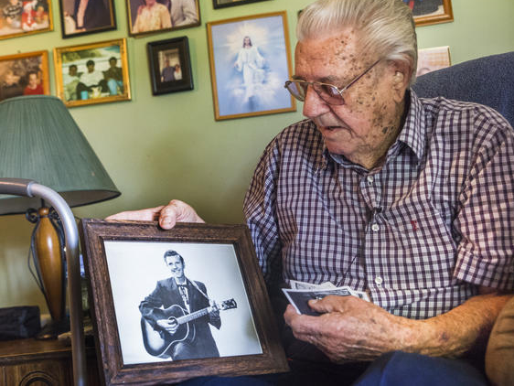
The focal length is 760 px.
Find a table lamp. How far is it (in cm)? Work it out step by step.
Position in the image: (48, 165)
Edges: (26, 97), (60, 331)
Size in the image = √((60 − 26)² + (331 − 97)²) = 236 px
Actual size ≈ 53.7 cm
Depth = focal length × actual size ÷ size in the image = 760 × 53.7 ÷ 236 = 172.9 cm
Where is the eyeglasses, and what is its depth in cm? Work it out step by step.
Position in the image: (323, 89)
Edges: (290, 92), (379, 62)
Size in the image = √((379 − 290)² + (92 − 62)²) = 94 px
Actual size ≈ 17.3 cm
Depth = focal length × actual size ÷ size in the image = 760 × 17.3 ÷ 94 = 139.9 cm
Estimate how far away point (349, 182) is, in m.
1.467
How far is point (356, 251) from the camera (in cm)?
143.4
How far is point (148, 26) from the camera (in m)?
2.092
